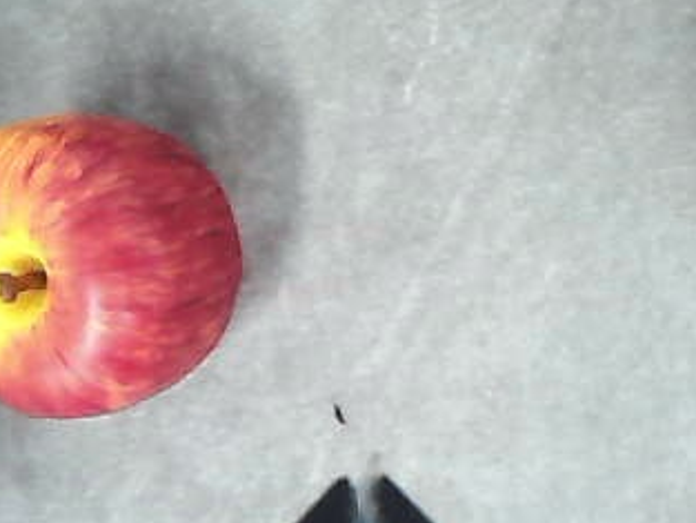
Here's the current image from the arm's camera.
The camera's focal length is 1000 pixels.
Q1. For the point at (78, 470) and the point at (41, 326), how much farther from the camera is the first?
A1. Approx. 72 mm.

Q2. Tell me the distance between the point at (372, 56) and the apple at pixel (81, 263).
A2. Approx. 97 mm.

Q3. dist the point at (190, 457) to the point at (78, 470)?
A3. Approx. 37 mm.

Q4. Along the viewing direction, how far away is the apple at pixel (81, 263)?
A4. Approx. 224 mm.

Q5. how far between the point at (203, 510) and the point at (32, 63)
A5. Approx. 141 mm.

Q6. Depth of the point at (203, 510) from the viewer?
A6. Approx. 292 mm.

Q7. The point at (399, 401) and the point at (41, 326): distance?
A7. Approx. 96 mm.

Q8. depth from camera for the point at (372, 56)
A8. Approx. 269 mm.

